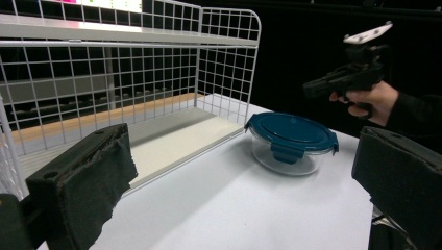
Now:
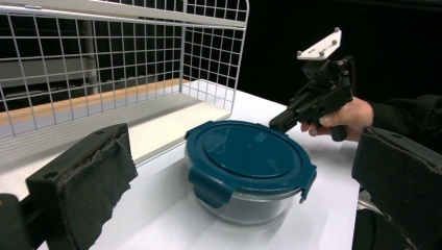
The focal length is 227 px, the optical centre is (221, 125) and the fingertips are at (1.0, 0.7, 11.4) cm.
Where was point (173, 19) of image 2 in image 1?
[189, 42]
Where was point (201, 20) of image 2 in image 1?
[215, 41]
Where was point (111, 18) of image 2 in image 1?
[133, 44]
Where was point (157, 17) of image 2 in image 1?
[174, 41]
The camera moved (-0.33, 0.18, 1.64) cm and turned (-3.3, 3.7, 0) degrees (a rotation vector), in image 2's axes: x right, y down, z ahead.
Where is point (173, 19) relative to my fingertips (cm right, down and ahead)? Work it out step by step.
In image 1: (189, 42)
Lens distortion: small
With the camera's turn undone = (189, 42) rotated by (3.3, -3.7, 0) degrees = (173, 26)
Disparity in y = 26 − 19 = 7 px, too small to triangulate
Depth by eye ≈ 27.5 cm
Right of the camera = (x − centre x) × depth ÷ focal length = (173 − 221) × 27.5 ÷ 227 = -5.8 cm
Down from the camera = (y − centre y) × depth ÷ focal length = (19 − 125) × 27.5 ÷ 227 = -12.8 cm
From the fingertips = (right, down, depth) − fingertips = (-5.8, -12.8, 27.5) − (1.0, 0.7, 11.4) = (-6.8, -13.5, 16.1) cm
Between the fingers? no
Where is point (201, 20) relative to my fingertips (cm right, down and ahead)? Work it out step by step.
In image 1: (215, 41)
Lens distortion: small
With the camera's turn undone = (215, 41) rotated by (3.3, -3.7, 0) degrees = (200, 25)
Disparity in y = 25 − 20 = 5 px, too small to triangulate
Depth by eye ≈ 32.7 cm
Right of the camera = (x − centre x) × depth ÷ focal length = (201 − 221) × 32.7 ÷ 227 = -2.9 cm
Down from the camera = (y − centre y) × depth ÷ focal length = (20 − 125) × 32.7 ÷ 227 = -15.1 cm
From the fingertips = (right, down, depth) − fingertips = (-2.9, -15.1, 32.7) − (1.0, 0.7, 11.4) = (-3.9, -15.8, 21.3) cm
Between the fingers? no
